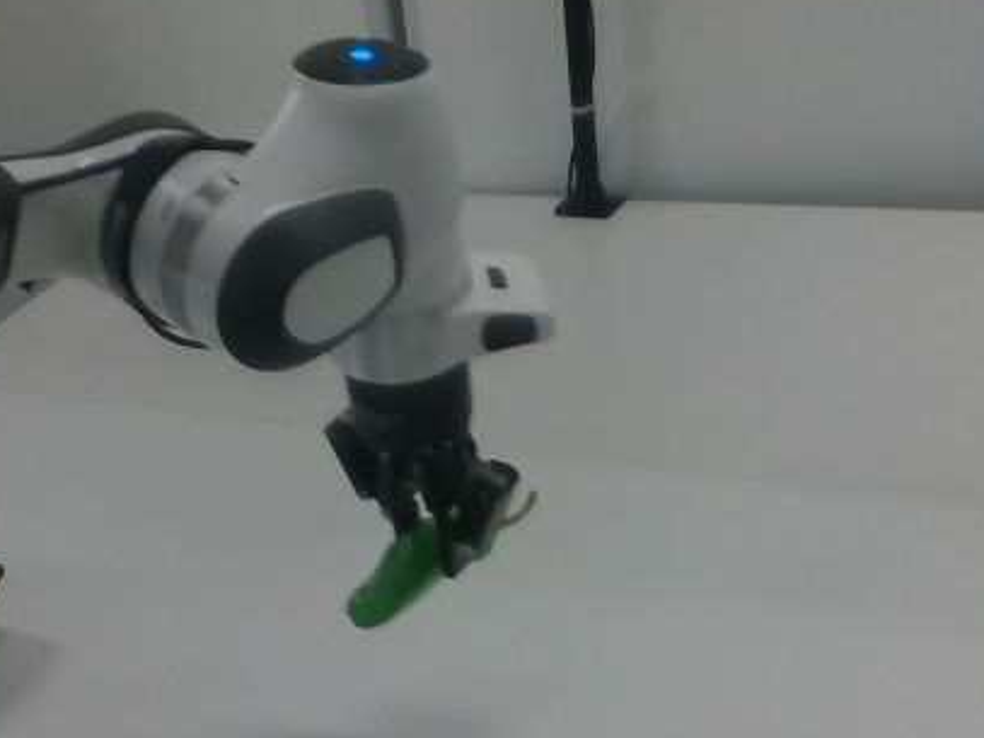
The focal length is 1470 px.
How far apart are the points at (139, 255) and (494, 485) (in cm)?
25.9
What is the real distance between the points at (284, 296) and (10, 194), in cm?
14.3
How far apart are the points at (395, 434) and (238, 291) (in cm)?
18.5
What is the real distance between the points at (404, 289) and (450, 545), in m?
0.211
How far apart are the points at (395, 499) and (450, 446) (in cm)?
8.2
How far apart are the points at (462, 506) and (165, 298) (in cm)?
27.5
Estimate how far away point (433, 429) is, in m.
0.855
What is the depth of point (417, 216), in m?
0.754
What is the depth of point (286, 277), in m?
0.696
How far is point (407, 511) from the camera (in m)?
0.961
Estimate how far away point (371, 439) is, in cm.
86.9
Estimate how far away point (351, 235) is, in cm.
71.0
